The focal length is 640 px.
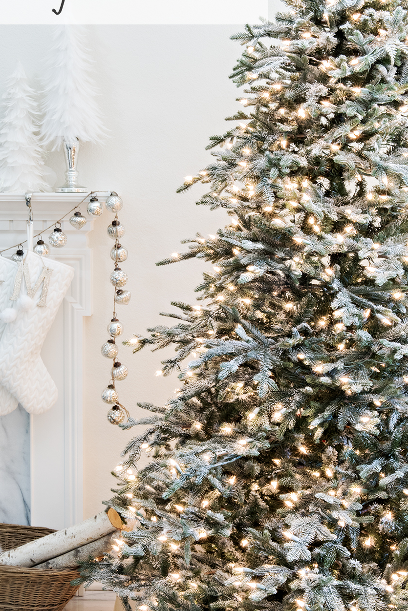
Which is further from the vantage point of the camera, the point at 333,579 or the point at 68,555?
the point at 68,555

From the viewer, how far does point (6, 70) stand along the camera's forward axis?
215 centimetres

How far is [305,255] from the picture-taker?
1.40m

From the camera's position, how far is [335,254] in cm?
147

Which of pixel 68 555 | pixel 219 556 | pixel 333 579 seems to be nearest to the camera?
pixel 333 579

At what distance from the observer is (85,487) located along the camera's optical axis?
7.19 ft

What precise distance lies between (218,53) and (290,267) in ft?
3.58

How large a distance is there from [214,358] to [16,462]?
0.95 meters

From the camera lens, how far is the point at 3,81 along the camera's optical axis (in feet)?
7.04

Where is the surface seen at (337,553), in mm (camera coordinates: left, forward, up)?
(-277, 1337, -516)

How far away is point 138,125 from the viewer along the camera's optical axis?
7.10ft

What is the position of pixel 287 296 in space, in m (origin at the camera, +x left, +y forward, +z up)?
(-0.19, 1.50, 0.02)

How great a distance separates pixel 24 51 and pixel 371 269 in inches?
58.7

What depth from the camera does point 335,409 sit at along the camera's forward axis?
139 cm

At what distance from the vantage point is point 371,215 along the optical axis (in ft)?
4.73

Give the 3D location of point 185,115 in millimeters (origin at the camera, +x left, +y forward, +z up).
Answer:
(62, 2170, 648)

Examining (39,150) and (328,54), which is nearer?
(328,54)

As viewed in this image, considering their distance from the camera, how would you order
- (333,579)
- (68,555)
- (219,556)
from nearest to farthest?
(333,579)
(219,556)
(68,555)

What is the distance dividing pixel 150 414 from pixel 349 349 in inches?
40.4

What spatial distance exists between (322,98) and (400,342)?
1.92 feet

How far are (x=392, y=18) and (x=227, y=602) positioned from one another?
1330mm

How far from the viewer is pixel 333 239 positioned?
1368 millimetres

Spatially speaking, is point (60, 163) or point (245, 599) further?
point (60, 163)
